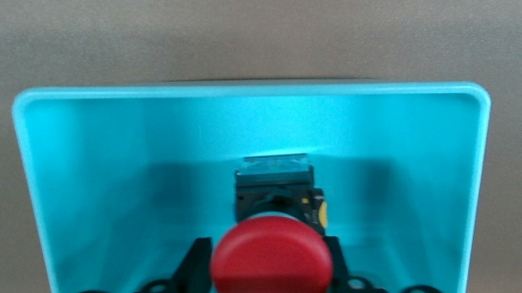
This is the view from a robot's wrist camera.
**Question:** how much do we translate the arm in the plane normal to the approach direction to target the blue bin at (x=130, y=165)
[inches]
**Answer:** left: 2.6 inches, then up: 1.7 inches

**Question:** my fingertips and the red button at (x=271, y=263): how far apart, in inches?
**Answer:** ~2.1 inches

**Question:** find the forward offset of the blue bin at (x=130, y=165) from the fingertips along the gripper's axis
[inches]
**Answer:** ~0.2 inches

